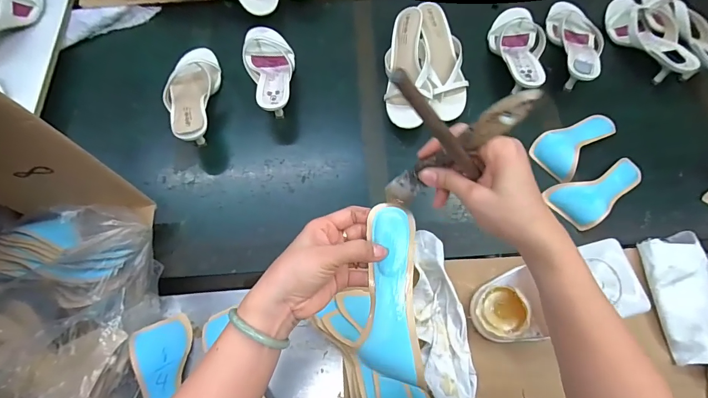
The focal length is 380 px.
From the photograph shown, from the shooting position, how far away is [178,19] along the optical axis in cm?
82.8

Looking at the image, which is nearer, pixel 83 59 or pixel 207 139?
pixel 207 139

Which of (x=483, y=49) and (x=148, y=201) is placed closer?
(x=148, y=201)

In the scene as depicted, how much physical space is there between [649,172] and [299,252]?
0.659 meters

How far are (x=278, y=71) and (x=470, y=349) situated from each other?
0.604 m

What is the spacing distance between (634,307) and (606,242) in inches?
3.28

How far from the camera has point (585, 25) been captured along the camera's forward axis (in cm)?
77.1

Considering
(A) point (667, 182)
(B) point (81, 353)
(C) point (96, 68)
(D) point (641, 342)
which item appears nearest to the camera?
(B) point (81, 353)

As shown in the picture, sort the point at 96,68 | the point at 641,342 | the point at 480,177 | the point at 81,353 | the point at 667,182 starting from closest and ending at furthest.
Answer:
1. the point at 480,177
2. the point at 81,353
3. the point at 641,342
4. the point at 667,182
5. the point at 96,68

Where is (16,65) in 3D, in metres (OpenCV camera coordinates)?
(-0.658, -0.261, 0.784)

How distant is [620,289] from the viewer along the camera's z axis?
0.452 metres

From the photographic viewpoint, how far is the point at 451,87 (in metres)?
0.700

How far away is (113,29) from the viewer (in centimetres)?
85.1

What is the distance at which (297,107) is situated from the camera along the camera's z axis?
2.414 feet

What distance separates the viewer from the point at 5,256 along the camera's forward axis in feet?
1.652

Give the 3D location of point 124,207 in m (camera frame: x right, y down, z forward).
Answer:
(-0.335, 0.013, 0.572)

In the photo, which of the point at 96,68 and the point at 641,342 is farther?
the point at 96,68

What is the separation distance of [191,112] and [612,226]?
2.402 feet

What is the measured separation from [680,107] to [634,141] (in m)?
0.141

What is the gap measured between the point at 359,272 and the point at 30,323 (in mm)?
423

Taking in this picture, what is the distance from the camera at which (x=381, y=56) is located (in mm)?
763

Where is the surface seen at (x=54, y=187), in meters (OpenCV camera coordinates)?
(-0.410, -0.015, 0.543)

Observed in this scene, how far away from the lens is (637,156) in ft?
2.184
